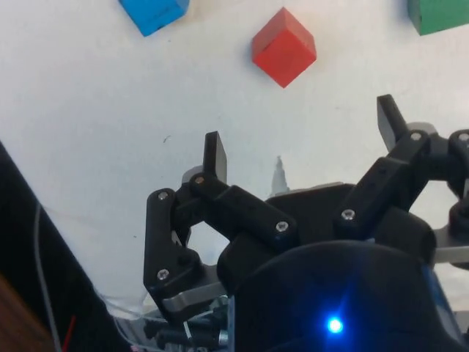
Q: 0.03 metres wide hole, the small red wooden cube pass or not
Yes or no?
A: no
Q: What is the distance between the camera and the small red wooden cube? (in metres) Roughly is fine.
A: 0.45 metres
